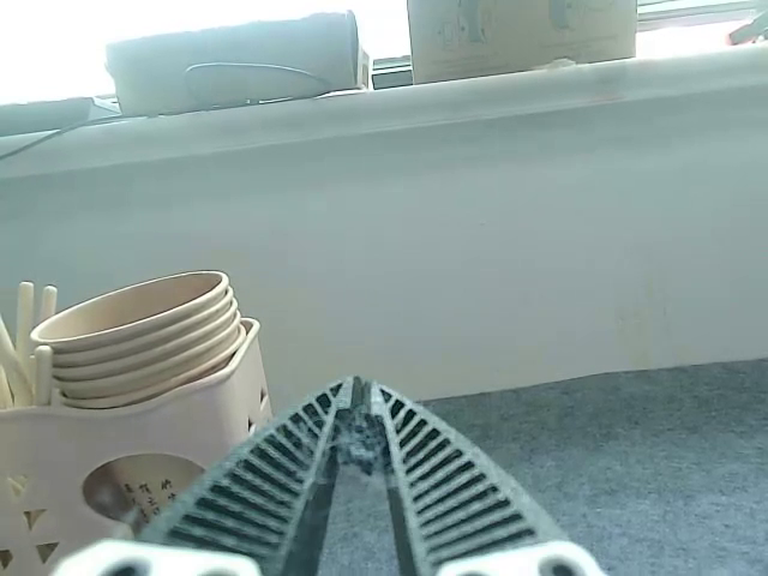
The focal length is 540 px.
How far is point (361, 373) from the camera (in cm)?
49.1
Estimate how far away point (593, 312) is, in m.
0.480
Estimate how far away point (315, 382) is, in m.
0.492
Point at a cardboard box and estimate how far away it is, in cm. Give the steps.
Position in the image: (462, 39)
Edges: (411, 42), (634, 42)
Size in the image = 634 - 411 = 223 px
Actual size ~ 18.2 cm
Depth = focal length * actual size / size in the image = 540 * 18.2 / 223 = 44.1 cm
